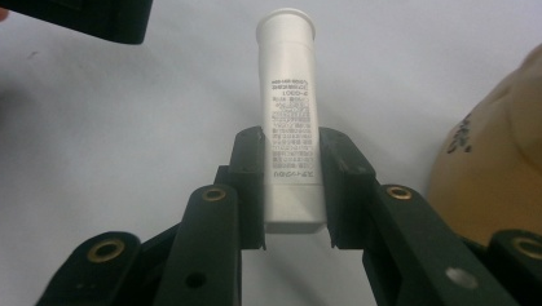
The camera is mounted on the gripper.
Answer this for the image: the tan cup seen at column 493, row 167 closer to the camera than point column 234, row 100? yes
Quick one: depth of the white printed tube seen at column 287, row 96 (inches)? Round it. 4 in from the camera.
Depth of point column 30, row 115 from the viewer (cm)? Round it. Around 16 cm.
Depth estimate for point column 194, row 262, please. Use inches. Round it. 2 in or so.
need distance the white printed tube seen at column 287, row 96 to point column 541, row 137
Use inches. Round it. I get 3 in.
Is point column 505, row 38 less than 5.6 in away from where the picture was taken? no
